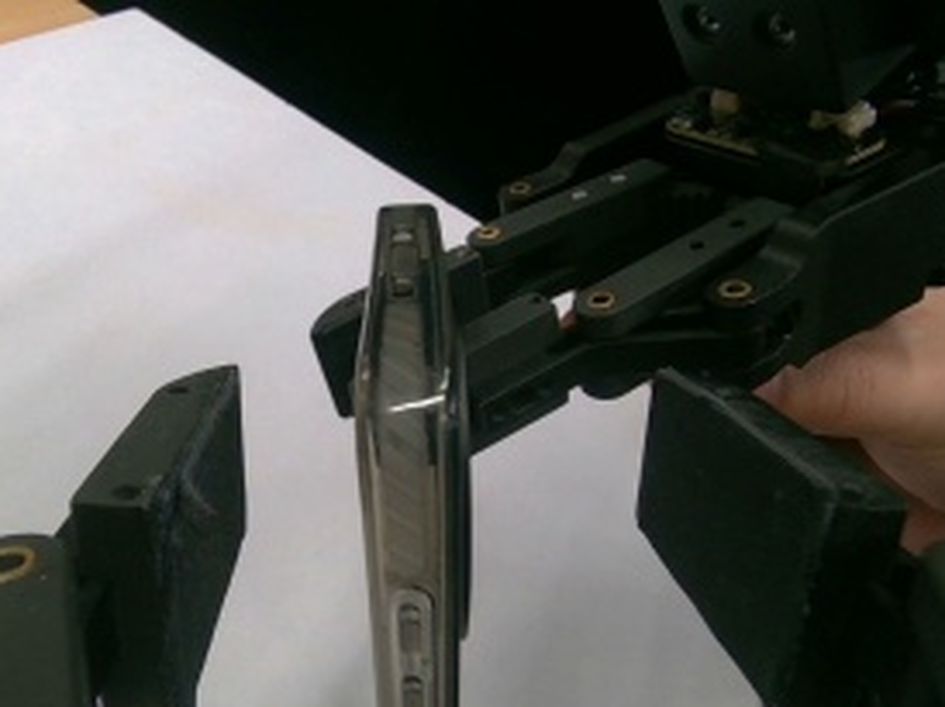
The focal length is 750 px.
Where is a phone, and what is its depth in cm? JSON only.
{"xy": [412, 429], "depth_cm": 7.9}
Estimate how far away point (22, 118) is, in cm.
37.8
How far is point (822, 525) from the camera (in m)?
0.071
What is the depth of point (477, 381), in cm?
13.4
